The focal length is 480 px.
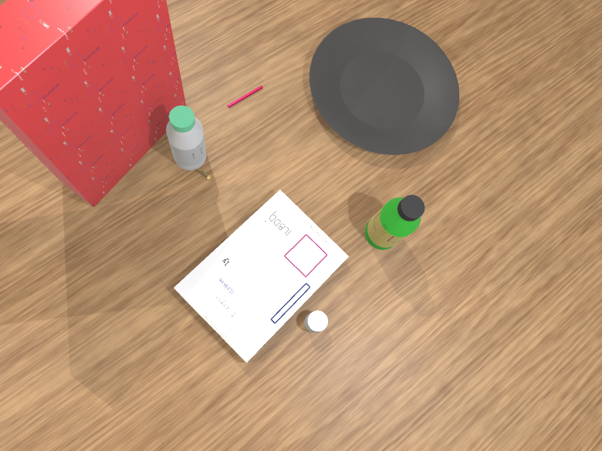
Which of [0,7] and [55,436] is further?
[55,436]

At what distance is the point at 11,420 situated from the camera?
0.569m

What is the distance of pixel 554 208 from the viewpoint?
746mm

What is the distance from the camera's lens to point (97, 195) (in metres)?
0.636

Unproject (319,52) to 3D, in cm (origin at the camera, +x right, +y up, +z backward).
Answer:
(2.9, 26.9, -74.1)

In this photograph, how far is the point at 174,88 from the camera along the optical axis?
627 millimetres

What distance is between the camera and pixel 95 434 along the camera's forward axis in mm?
577

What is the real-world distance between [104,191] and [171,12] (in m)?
0.312

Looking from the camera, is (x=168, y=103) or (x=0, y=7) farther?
(x=168, y=103)

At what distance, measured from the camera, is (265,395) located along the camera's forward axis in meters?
0.615

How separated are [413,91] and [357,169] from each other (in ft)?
0.553

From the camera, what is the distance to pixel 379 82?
0.760 metres

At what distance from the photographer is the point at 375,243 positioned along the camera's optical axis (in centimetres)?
67.2

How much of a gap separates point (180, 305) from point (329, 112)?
35.5 centimetres

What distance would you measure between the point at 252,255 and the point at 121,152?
21.6 cm

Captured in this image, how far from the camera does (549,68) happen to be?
818 mm

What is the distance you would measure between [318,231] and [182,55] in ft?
1.131

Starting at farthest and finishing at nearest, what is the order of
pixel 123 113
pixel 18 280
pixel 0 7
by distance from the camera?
pixel 18 280 > pixel 123 113 > pixel 0 7

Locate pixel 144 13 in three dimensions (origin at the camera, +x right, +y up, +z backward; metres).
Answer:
(-0.155, 0.210, -0.470)

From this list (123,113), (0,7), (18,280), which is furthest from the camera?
(18,280)

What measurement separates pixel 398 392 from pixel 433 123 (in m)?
0.404

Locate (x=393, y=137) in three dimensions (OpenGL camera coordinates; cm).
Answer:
(14.3, 13.6, -73.0)
